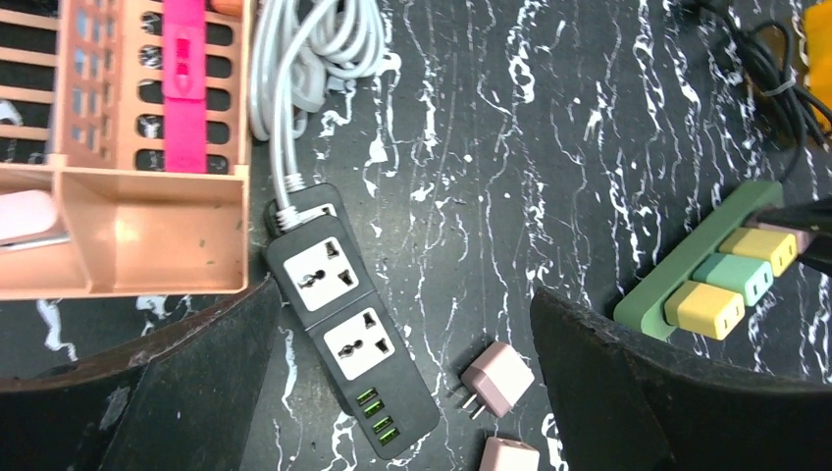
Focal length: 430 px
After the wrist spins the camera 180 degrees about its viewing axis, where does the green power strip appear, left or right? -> Left
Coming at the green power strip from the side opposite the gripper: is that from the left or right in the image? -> Right
